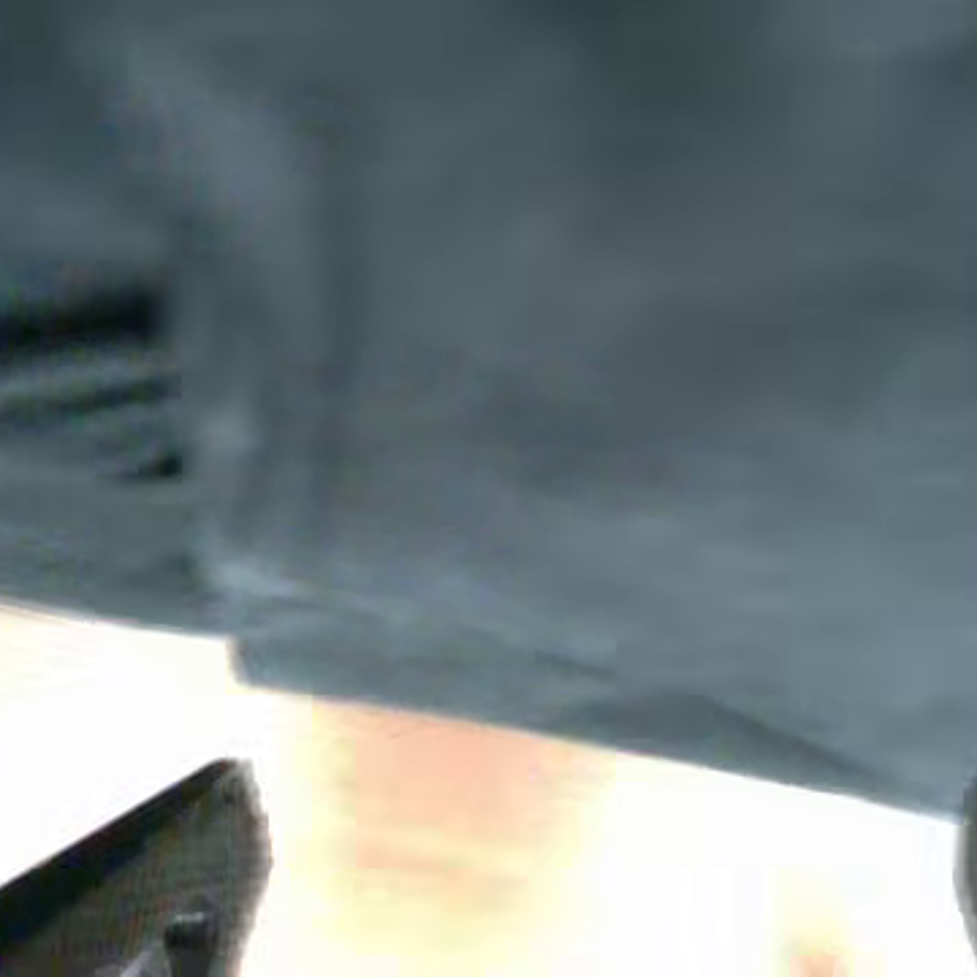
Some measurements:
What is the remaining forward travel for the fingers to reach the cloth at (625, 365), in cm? 9.0 centimeters
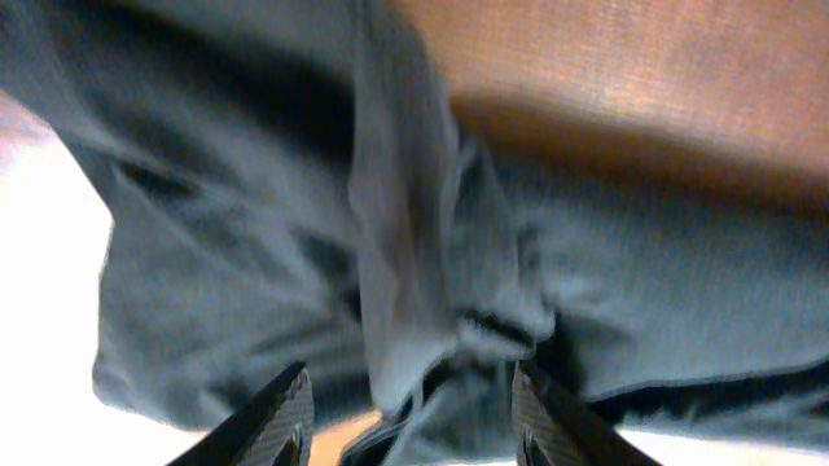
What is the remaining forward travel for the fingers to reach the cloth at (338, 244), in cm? 7.1 centimeters
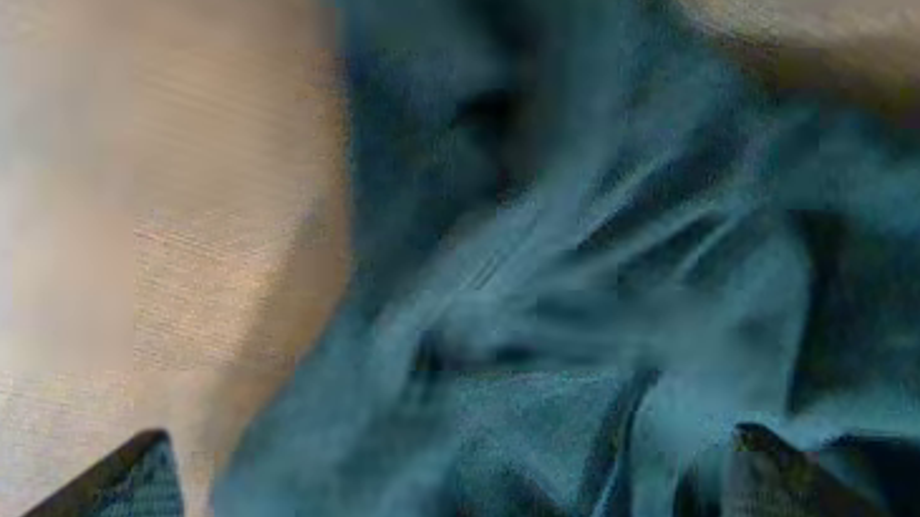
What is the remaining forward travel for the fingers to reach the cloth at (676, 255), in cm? 8.8 centimeters
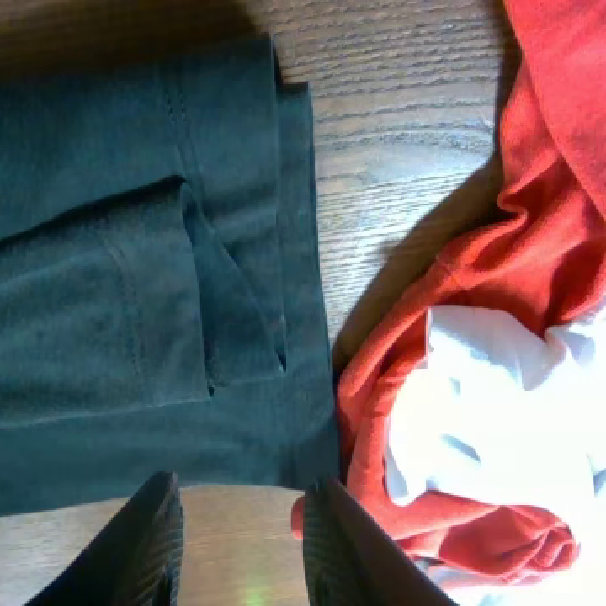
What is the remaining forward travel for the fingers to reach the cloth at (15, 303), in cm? 8.2 centimeters
